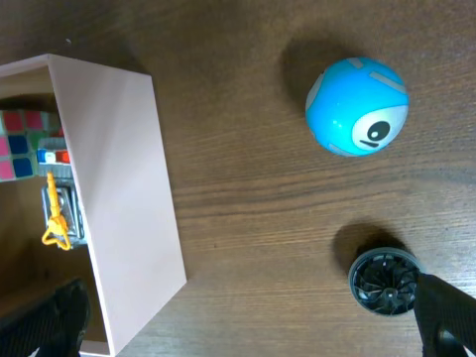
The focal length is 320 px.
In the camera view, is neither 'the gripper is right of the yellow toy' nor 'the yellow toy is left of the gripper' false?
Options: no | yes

yes

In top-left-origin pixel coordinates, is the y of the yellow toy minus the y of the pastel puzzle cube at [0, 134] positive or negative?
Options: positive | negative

positive

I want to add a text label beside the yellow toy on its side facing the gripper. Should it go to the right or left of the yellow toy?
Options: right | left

right

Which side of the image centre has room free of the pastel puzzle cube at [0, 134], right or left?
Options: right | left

right

